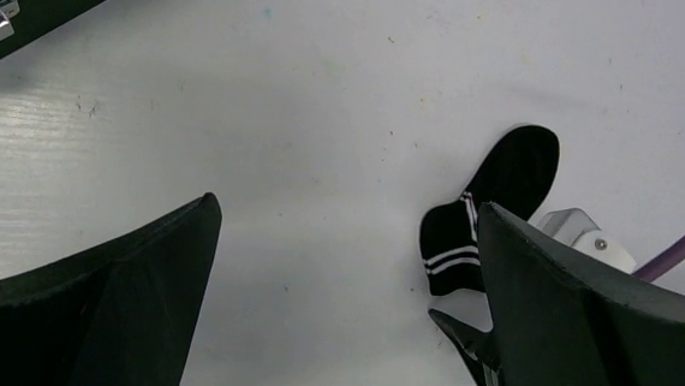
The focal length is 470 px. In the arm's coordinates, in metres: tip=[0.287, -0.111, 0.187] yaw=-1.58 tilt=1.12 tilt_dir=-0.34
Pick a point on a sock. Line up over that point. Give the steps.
Sock: at (516, 176)
Where the gripper would land: (204, 212)
Gap right in the picture ≈ 0.286 m
Gap up in the picture ≈ 0.039 m
Picture right, in the arm's axes = (cos(yaw), sin(yaw)) = (cos(-1.58), sin(-1.58)) = (-0.009, -1.000)
Picture up, in the arm's axes = (-sin(yaw), cos(yaw)) = (1.000, -0.009)
Move = gap right × picture right + gap up × picture up = 0.286 × (-0.009, -1.000) + 0.039 × (1.000, -0.009) = (0.036, -0.286) m
New position = tip + move = (0.287, -0.111) + (0.036, -0.286) = (0.323, -0.397) m
Length of the move = √(0.036² + (-0.286)²) = 0.288 m
Lined up before moving (within 0.02 m)? 0.288 ≥ 0.02, so no
